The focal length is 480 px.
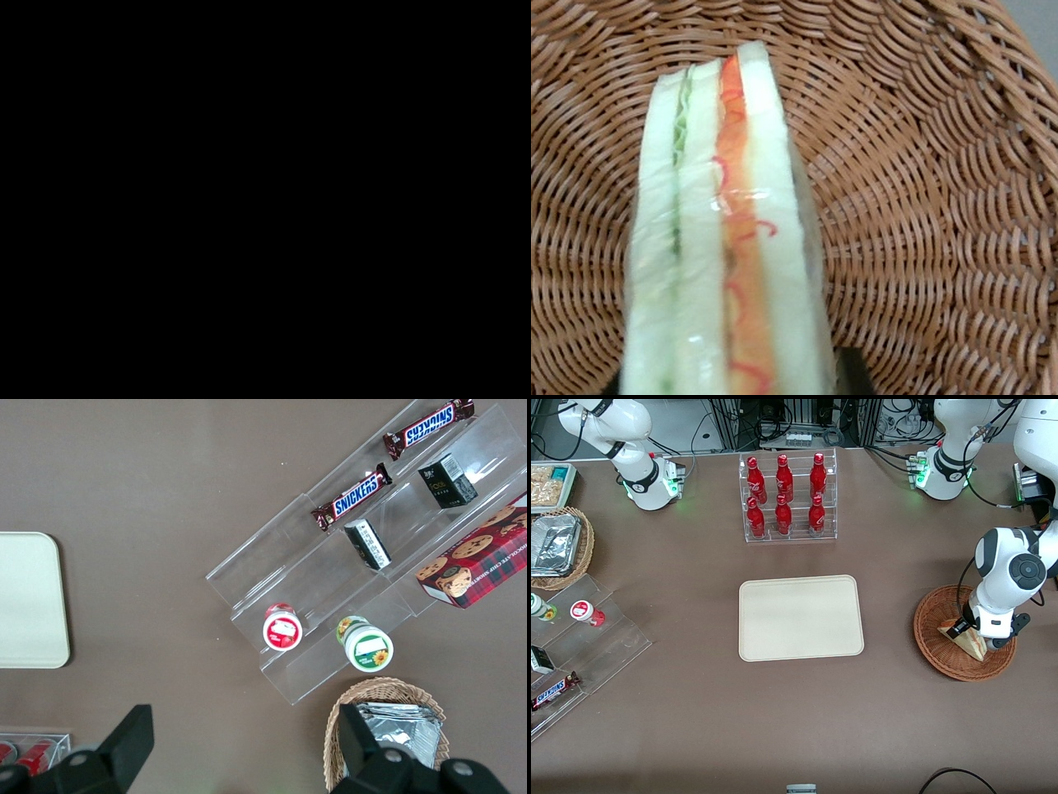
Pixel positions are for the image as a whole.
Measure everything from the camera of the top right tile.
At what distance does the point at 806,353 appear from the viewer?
0.12m

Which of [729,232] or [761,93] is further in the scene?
[761,93]

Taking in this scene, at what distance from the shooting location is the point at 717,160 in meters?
0.15

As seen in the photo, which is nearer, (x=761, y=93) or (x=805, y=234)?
(x=805, y=234)

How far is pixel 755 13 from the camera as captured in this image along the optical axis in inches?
7.98

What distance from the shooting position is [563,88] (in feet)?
0.69

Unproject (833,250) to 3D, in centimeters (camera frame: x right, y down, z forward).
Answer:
(1.8, 2.4, 21.5)

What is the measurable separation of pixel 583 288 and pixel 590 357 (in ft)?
0.11

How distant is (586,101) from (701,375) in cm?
14.3

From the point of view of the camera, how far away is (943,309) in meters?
0.22

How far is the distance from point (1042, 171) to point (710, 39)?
142mm

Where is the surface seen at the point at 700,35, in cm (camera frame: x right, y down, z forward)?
(-4.0, -6.9, 20.7)

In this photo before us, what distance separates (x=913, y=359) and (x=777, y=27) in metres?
0.16

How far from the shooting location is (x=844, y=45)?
0.20 metres

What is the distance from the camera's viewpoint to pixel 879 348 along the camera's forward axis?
219 mm

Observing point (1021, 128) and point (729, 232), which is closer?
point (729, 232)

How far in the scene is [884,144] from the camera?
211mm
